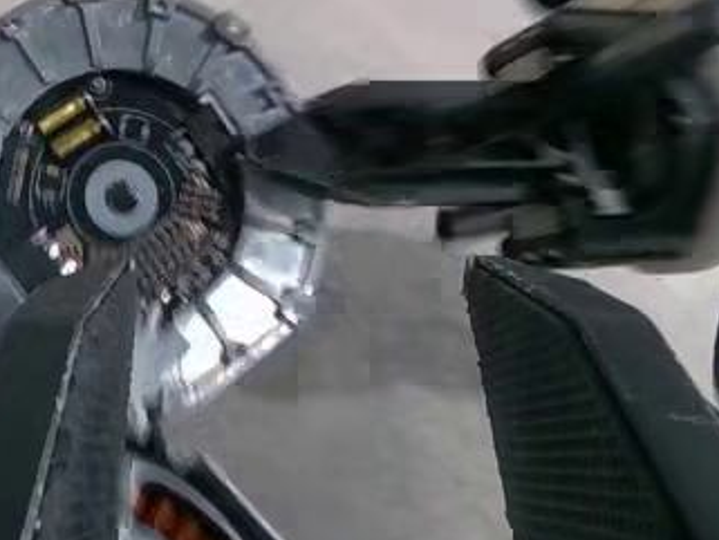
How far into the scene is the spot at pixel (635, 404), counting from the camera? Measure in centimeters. It's about 7 centimeters away.
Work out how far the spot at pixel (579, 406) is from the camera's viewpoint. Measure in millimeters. About 78 millimeters from the camera.
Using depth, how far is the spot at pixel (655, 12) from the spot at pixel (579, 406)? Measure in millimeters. I'd say 148 millimeters.
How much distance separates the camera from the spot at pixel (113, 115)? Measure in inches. Somewhere near 7 inches.
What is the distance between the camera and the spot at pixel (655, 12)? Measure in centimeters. The spot at pixel (655, 12) sits about 20 centimeters away.
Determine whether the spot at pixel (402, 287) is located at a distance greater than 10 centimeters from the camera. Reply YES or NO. YES
